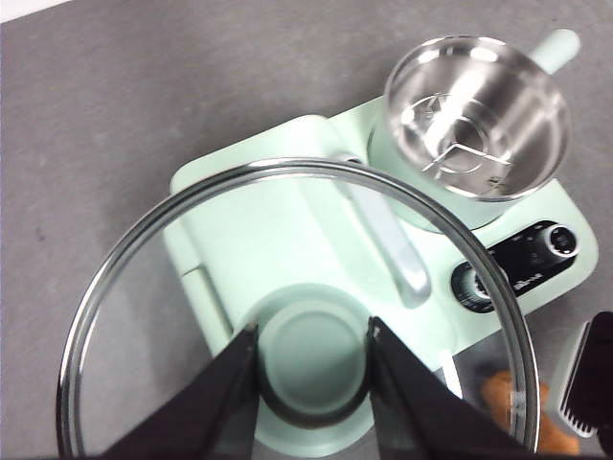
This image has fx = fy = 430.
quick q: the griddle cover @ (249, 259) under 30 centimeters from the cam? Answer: nope
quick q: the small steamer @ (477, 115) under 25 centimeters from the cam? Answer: nope
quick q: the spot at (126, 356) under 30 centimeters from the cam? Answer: nope
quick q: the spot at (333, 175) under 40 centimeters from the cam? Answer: yep
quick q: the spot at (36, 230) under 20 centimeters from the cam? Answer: nope
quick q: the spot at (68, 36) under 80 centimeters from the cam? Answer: yep
